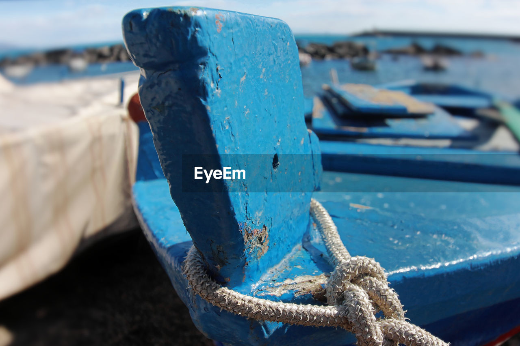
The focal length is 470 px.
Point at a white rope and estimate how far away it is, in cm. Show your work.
Pixel: (342, 296)
Edges: (184, 271), (446, 344)
Size in pixels = √((446 − 184)² + (344 − 271)²) = 272 px
Actual size ≈ 27.0 cm
Distance = focal length × actual size ÷ size in pixels = 470 × 27.0 ÷ 272 = 46.7 cm
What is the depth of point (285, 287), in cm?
48.1
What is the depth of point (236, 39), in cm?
41.2
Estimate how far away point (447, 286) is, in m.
0.546
